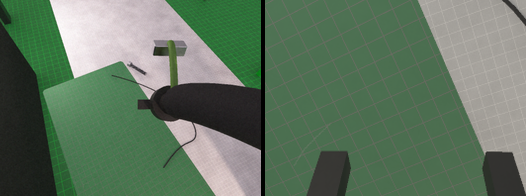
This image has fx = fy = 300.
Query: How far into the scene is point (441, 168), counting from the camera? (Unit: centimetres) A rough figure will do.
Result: About 23 cm.
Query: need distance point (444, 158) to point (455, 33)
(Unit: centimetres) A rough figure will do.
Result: About 10 cm.
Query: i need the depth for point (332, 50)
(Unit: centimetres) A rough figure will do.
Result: About 23 cm.
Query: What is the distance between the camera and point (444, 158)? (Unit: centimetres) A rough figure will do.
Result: About 23 cm.
